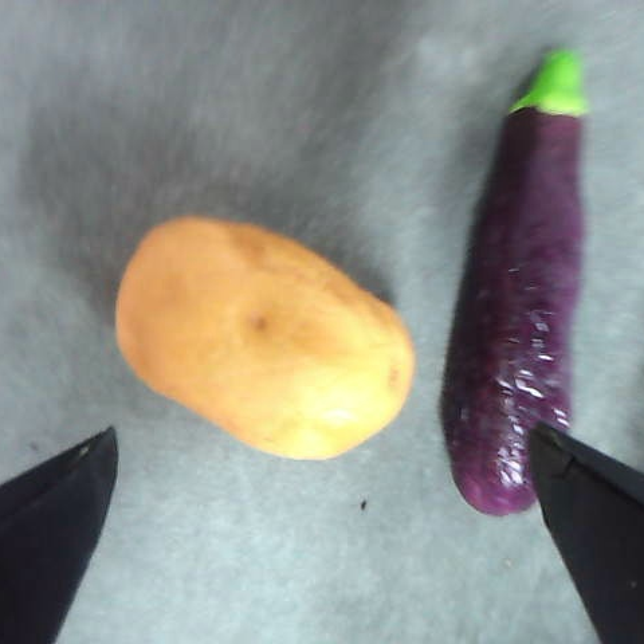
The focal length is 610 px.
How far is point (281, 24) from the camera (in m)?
0.20
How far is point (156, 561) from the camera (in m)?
0.21
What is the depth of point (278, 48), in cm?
19.7
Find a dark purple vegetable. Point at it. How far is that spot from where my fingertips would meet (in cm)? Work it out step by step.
Where the fingertips would meet: at (325, 446), depth ≈ 13.3 cm
Dark purple vegetable: at (507, 379), depth ≈ 20.4 cm
Ahead = object depth - fingertip depth = 20.4 - 13.3 = 7.1 cm
Right of the fingertips ≈ 6.1 cm
Down from the fingertips ≈ -0.8 cm
Straight-line distance = √(ahead² + right² + down²) = √(7.1² + 6.1² + (-0.8)²) = 9.4 cm
